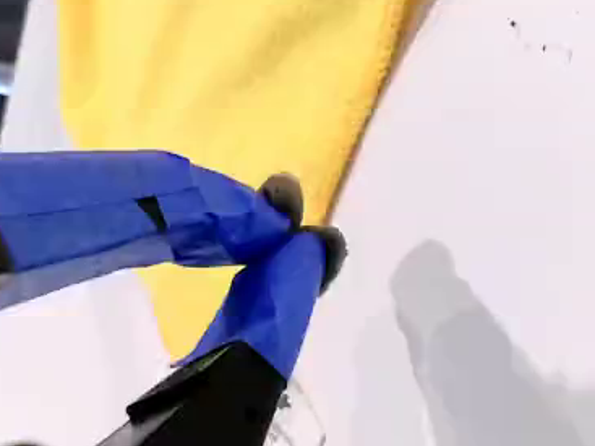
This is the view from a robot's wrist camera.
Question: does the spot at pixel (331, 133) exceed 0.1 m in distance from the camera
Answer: Yes.

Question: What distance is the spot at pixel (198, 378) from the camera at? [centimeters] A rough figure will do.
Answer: 10 cm.

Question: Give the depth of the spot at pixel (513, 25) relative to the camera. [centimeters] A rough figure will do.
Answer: 15 cm.

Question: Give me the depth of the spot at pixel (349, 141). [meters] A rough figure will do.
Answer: 0.19 m.

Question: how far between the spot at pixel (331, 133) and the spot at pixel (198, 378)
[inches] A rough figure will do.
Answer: 4 in.

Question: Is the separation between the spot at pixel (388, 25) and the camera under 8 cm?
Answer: No.

